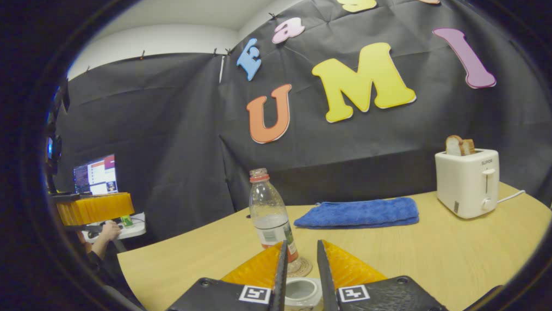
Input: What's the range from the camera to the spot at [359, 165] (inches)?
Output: Close to 22.9 in.
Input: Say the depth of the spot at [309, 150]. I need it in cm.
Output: Its depth is about 73.1 cm.
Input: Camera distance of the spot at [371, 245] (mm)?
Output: It's about 292 mm away.
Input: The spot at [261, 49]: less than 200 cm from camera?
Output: yes
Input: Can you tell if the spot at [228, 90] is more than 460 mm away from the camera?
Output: yes
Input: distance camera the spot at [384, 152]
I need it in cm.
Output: 51.7 cm, roughly.
